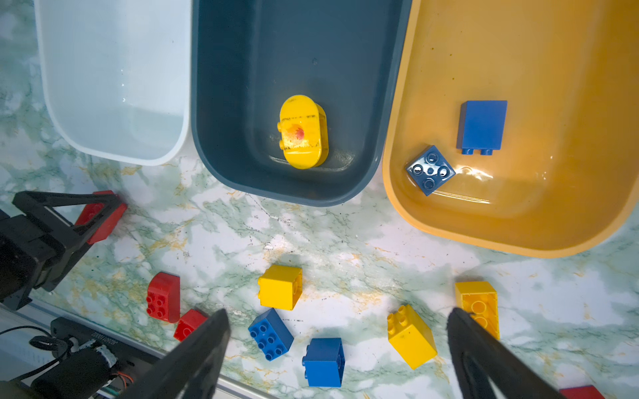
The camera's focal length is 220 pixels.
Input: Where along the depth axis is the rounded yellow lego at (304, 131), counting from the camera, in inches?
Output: Looks like 8.2 in.
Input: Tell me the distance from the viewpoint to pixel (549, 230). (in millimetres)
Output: Estimated at 177 mm.
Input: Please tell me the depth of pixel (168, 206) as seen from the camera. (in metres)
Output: I'd estimate 0.293 m.
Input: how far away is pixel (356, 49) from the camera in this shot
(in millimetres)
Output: Its depth is about 216 mm.
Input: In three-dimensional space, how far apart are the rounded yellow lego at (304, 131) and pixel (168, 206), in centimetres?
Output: ~22.0 cm
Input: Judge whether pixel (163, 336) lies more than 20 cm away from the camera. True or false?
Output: True.
